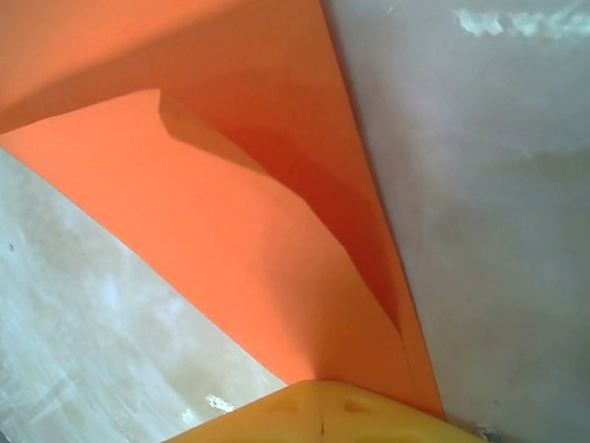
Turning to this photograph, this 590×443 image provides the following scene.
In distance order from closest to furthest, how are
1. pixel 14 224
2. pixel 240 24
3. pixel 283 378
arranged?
pixel 240 24
pixel 283 378
pixel 14 224

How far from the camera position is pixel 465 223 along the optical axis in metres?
0.061

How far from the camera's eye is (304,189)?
2.81 inches

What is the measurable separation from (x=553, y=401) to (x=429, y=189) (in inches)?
1.26

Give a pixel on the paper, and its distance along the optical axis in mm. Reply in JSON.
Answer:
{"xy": [149, 17], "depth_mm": 79}

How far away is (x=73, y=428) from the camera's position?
0.214 meters

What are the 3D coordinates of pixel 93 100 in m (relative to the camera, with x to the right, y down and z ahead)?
(-0.040, -0.024, 0.099)

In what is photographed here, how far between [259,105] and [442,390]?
51 mm

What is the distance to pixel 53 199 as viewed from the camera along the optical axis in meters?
0.143

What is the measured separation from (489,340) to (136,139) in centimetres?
7.2

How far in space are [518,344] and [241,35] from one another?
56mm

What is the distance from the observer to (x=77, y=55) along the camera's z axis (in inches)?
3.76

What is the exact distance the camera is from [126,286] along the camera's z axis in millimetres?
132

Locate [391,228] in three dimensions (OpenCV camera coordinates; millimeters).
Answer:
(14, 1, 69)

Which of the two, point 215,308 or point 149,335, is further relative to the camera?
point 149,335

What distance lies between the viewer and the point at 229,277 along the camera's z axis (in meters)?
0.091

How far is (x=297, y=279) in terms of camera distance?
0.079 metres

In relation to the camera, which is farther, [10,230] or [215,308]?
[10,230]
